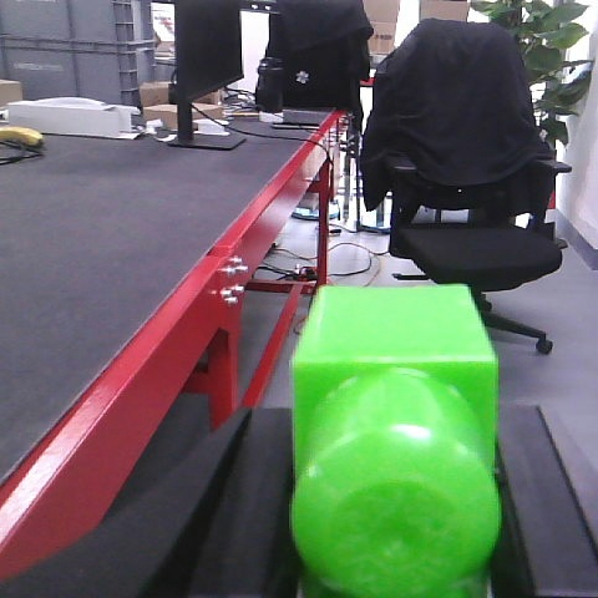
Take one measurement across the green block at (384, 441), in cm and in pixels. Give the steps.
Actual size ~ 2.9 cm
Opposite edges: (293, 441), (496, 441)
Size in pixels = 496 - 293 = 203 px
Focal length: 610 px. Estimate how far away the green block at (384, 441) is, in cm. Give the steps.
Depth = focal length * actual size / size in pixels = 610 * 2.9 / 203 = 8.7 cm
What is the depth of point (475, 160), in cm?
223.0
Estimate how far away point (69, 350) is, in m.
0.669
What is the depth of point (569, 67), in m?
3.247
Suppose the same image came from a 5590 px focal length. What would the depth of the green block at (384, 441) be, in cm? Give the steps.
Depth = focal length * actual size / size in pixels = 5590 * 2.9 / 203 = 79.9 cm
